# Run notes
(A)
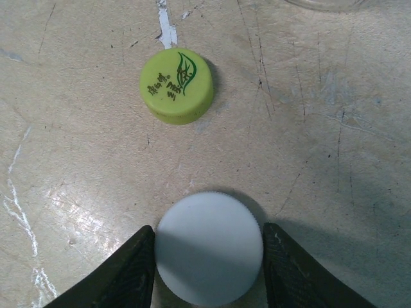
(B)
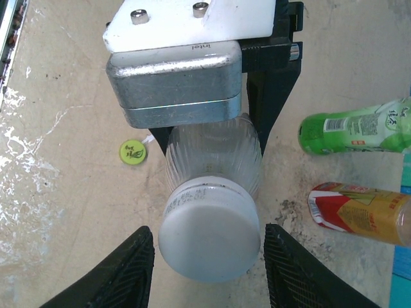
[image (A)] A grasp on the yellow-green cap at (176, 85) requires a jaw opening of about 2.9 cm.
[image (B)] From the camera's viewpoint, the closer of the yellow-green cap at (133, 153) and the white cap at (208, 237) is the white cap.
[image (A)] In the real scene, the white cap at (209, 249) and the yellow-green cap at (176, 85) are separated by 6.3 cm, point to point.
